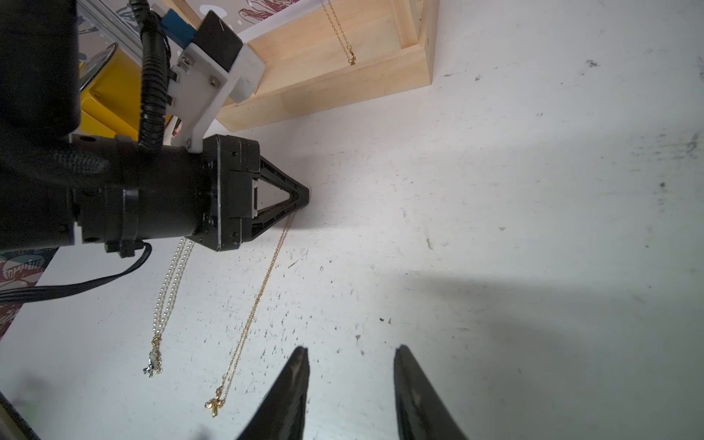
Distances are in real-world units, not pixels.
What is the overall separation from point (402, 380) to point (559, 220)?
14.3 cm

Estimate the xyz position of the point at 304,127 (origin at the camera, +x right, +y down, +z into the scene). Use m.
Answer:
(-0.057, -0.106, 0.310)

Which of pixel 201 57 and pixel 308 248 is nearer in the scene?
pixel 201 57

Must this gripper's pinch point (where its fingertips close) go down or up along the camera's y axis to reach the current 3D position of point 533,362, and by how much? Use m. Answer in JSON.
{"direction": "down", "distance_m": 0.021}

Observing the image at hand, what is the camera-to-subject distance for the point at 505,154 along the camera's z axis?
0.185 m

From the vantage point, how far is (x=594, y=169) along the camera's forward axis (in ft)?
0.511

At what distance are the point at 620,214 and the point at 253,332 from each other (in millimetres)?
268

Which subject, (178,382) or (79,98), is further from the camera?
(178,382)

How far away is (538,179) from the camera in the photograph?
168 millimetres

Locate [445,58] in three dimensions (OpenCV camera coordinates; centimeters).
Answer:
(9.8, -15.2, 25.2)

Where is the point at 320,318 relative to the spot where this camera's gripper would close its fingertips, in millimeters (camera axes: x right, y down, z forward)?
(-23, 23, 99)

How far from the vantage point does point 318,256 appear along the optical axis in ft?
0.719

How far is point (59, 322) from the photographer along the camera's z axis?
1.217 ft

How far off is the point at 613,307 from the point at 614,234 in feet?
0.128

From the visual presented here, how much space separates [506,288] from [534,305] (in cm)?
1.5

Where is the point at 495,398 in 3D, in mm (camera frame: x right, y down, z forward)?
(78, 90, 132)

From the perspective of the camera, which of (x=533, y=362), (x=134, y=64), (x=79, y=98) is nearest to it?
(x=79, y=98)

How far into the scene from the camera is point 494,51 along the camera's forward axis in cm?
22.8

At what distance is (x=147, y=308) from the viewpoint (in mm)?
294

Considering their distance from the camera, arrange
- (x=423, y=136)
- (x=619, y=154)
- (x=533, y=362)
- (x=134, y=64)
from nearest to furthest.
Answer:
(x=533, y=362), (x=619, y=154), (x=423, y=136), (x=134, y=64)

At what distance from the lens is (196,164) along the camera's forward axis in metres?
0.160

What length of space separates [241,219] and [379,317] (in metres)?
0.112

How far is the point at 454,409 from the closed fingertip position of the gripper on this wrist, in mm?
87

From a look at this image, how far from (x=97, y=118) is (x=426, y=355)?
0.585m

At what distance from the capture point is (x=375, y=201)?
0.217m

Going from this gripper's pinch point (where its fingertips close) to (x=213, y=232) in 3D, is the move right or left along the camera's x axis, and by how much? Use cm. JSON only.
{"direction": "left", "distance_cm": 8.5}

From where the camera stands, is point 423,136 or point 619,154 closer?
point 619,154
